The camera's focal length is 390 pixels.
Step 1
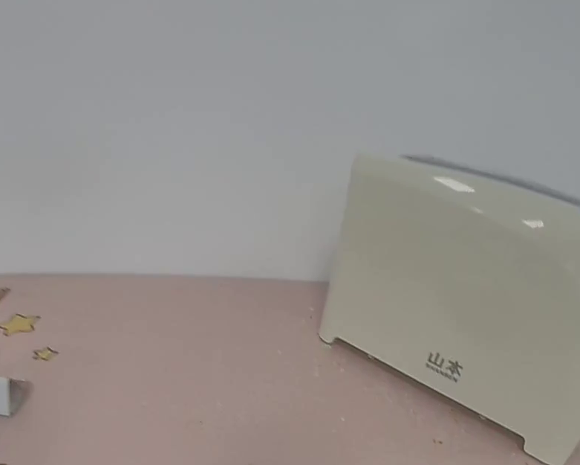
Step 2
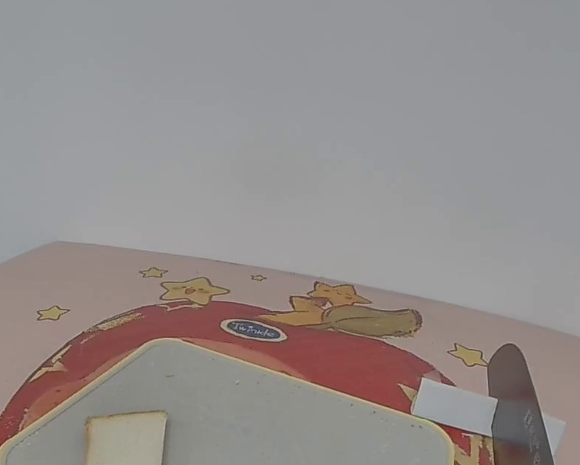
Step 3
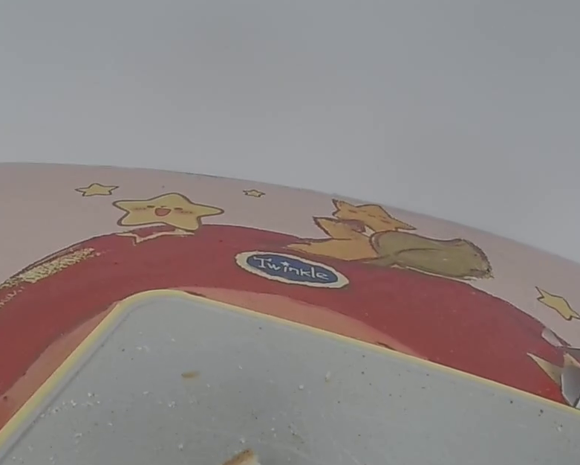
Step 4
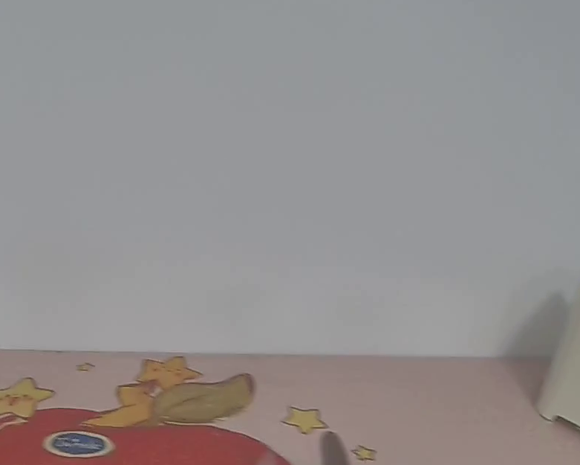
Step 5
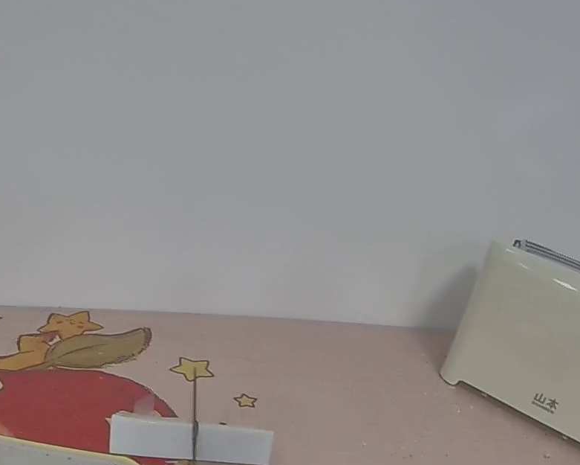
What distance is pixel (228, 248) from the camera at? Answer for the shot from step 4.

44.1 cm.

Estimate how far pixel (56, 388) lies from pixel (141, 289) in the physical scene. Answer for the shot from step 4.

15.5 cm.

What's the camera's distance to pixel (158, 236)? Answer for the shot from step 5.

44.2 cm.

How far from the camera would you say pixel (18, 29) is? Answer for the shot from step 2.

54.7 cm.

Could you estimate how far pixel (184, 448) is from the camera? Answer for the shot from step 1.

19.4 cm.

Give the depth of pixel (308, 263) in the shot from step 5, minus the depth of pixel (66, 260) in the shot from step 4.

8.8 cm.

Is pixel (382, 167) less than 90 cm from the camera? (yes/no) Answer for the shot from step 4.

Yes.

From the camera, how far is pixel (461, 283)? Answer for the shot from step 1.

26.6 cm.

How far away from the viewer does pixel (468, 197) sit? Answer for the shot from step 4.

47.9 cm.

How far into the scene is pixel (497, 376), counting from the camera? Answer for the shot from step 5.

39.3 cm.

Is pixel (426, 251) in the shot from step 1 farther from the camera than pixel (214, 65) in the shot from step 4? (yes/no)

No.

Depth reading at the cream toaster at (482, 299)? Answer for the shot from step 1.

25.9 cm.

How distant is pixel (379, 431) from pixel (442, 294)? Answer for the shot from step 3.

13.6 cm.

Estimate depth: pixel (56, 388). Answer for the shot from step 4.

34.1 cm.

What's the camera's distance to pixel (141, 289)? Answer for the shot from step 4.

43.1 cm.

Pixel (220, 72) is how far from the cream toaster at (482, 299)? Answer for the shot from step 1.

31.1 cm.

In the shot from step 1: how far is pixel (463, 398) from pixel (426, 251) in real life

10.6 cm.

